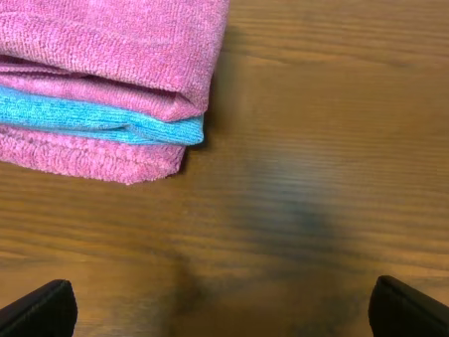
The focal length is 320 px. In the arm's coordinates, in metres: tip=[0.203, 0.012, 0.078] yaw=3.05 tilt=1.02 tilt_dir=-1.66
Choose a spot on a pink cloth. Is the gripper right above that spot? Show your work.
Pink cloth: at (85, 89)
Spot straight below the gripper: (216, 334)
Offset right in the picture ≈ -0.076 m
Offset up in the picture ≈ 0.122 m
Picture right, in the arm's axes = (cos(yaw), sin(yaw)) = (cos(3.05), sin(3.05)) = (-0.996, 0.091)
Picture up, in the arm's axes = (-sin(yaw), cos(yaw)) = (-0.091, -0.996)
Move = offset right × picture right + offset up × picture up = -0.076 × (-0.996, 0.091) + 0.122 × (-0.091, -0.996) = (0.065, -0.128) m
New position = tip + move = (0.203, 0.012) + (0.065, -0.128) = (0.268, -0.116) m
Length of the move = √(0.065² + (-0.128)²) = 0.144 m
Lined up (within 0.02 m)? 0.144 ≥ 0.02, so no
